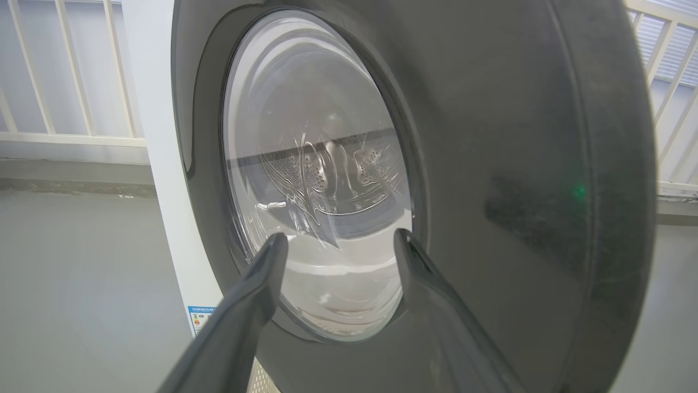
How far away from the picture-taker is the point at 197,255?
452 mm

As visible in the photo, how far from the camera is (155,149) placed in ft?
1.229

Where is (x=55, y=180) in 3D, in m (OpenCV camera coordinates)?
(-1.207, -0.040, 1.058)

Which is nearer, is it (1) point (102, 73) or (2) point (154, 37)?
(2) point (154, 37)

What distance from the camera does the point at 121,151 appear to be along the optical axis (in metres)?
1.230

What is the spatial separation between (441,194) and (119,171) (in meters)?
1.518

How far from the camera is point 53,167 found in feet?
3.773

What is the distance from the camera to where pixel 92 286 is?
66.5 centimetres

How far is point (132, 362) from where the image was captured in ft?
1.670

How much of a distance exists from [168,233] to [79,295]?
46.3 cm

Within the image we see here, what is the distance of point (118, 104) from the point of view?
1.077 metres

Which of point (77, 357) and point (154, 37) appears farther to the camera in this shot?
point (77, 357)

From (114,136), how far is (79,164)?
286mm

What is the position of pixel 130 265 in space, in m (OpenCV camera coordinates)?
(-0.621, 0.214, 0.753)

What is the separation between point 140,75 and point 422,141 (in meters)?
0.387

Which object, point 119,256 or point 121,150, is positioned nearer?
point 119,256

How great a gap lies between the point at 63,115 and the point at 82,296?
88.7 cm

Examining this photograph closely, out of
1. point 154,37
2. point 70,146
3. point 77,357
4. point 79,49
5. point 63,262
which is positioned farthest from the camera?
point 70,146

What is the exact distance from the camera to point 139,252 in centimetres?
80.3

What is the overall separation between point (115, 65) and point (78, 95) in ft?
0.670

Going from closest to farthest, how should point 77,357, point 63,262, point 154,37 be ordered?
point 154,37 → point 77,357 → point 63,262

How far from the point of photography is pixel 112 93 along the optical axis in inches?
41.59

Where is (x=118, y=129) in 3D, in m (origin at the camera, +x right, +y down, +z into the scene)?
(-0.975, -0.259, 1.120)
